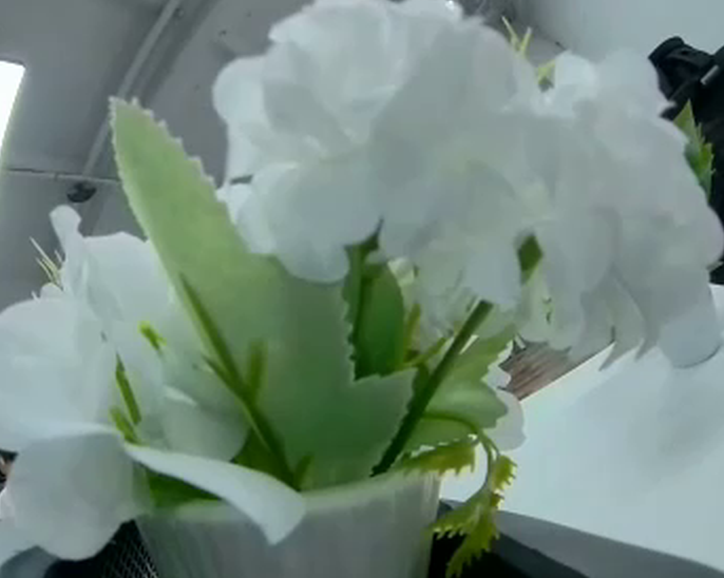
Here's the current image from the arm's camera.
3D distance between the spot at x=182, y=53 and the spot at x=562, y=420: 3.14 m
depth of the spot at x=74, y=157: 2.04 m
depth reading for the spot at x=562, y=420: 0.44 m
